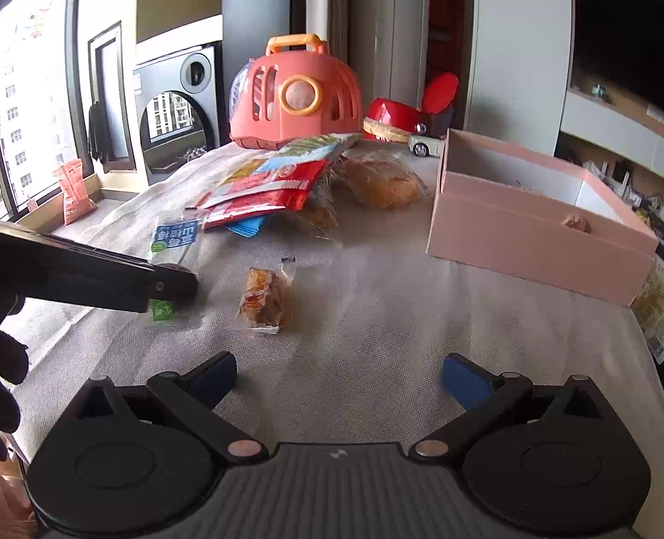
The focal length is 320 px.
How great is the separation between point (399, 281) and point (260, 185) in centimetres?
12.6

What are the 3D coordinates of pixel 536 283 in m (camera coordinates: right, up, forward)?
(0.156, -0.010, 0.208)

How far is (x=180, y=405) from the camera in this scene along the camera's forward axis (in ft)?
0.234

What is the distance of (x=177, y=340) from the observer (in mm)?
163

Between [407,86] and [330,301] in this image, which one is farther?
[407,86]

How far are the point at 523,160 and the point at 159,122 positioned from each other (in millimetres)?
1589

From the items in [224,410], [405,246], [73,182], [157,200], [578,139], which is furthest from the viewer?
[73,182]

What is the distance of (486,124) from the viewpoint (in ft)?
3.991

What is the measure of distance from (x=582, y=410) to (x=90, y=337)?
9.66 inches

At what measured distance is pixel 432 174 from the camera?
393mm

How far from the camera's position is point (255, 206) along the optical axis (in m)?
0.218

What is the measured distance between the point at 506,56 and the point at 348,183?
1333mm

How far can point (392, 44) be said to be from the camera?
1032 mm

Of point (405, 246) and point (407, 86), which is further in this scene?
point (407, 86)

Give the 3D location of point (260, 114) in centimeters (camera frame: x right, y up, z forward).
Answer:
(-10.5, 22.9, 42.1)

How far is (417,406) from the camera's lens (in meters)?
0.133

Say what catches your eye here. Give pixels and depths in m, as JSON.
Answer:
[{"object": "toy car", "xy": [424, 144], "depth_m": 0.452}, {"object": "wrapped bread bun", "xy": [382, 182], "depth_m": 0.284}]

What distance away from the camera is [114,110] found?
145.3 centimetres
